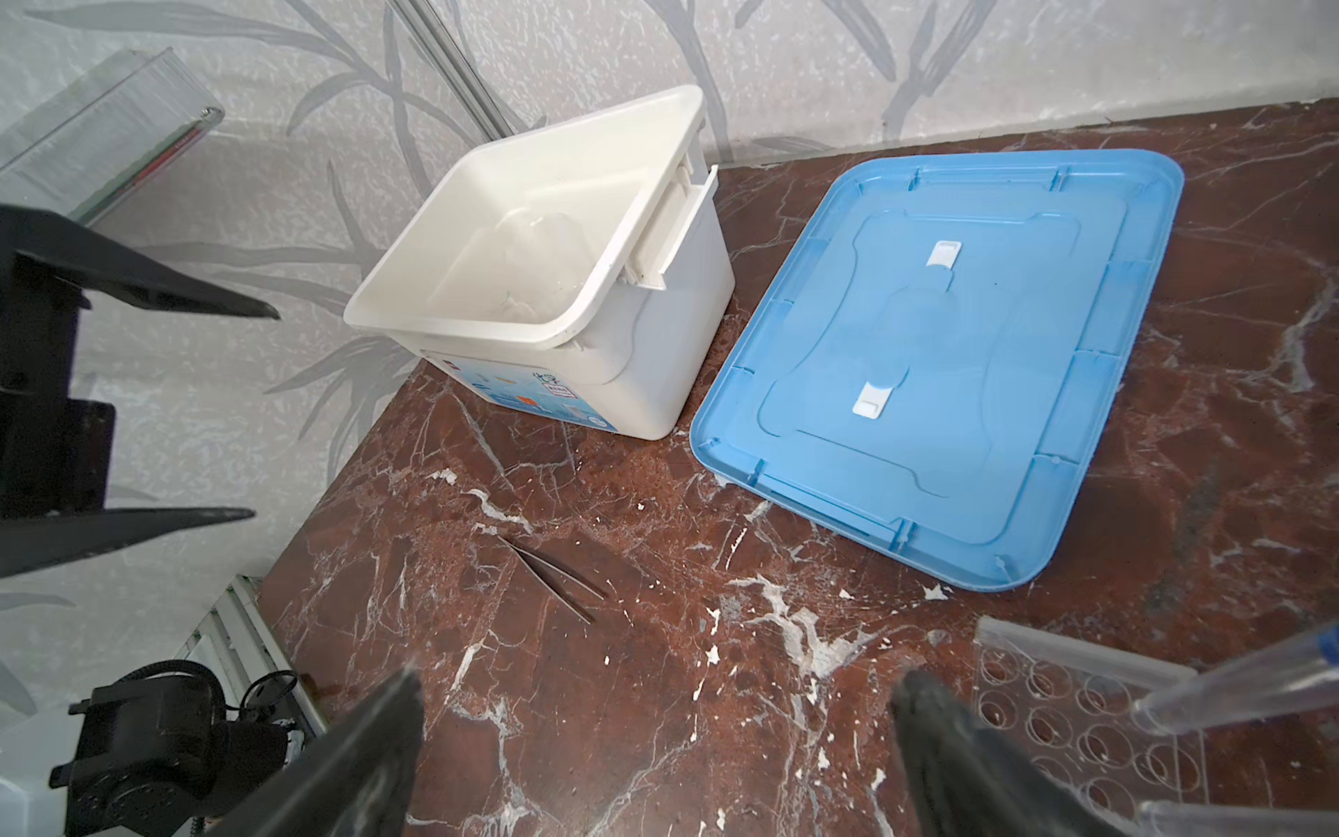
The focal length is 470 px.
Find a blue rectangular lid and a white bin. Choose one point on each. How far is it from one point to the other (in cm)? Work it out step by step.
Blue rectangular lid: pixel (909, 402), depth ≈ 33.8 cm
White bin: pixel (555, 280), depth ≈ 59.8 cm
Offset in the image plane ≈ 34.4 cm
Depth offset = 59.8 - 33.8 = 26.0 cm
Distance = sqrt(offset in the image plane^2 + depth offset^2) = sqrt(34.4^2 + 26.0^2) = 43.1 cm
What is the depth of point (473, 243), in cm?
54.6
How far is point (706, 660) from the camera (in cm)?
32.0
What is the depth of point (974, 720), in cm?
7.6
